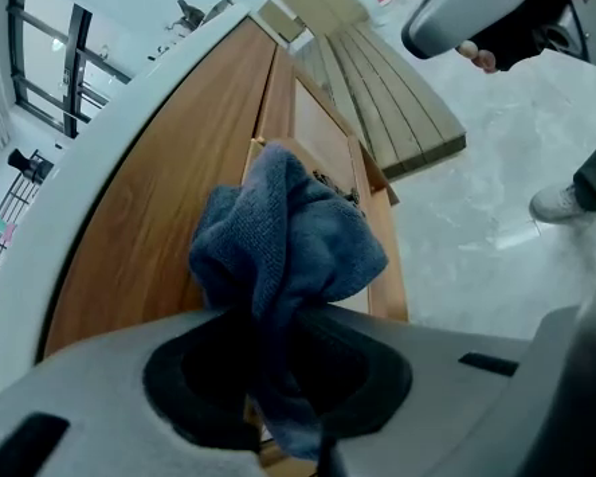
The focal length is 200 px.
From this vantage point, how far off is the cloth near (290, 241)? A rough figure will do.
approx. 10 cm
How far is point (344, 293) from me, looking through this camera? A rough figure will do.
approx. 10 cm
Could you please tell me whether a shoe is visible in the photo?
Yes, a light-coloured shoe is visible at the right side.
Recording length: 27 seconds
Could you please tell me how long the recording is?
27 seconds
Is the distance from the camera to point (332, 88) smaller than the distance from the camera to point (439, 136)?
no
How far back from the lens is point (187, 22)? A rough figure will do.
approx. 89 cm
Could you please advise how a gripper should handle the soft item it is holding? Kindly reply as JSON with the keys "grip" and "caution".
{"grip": "Pinch a thick fold of the fabric firmly between the jaws", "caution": "Keep the loose ends from snagging on nearby edges"}
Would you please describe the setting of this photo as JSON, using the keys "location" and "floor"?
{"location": "indoors, beside wooden cabinetry with a white top", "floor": "pale, smooth and shiny"}
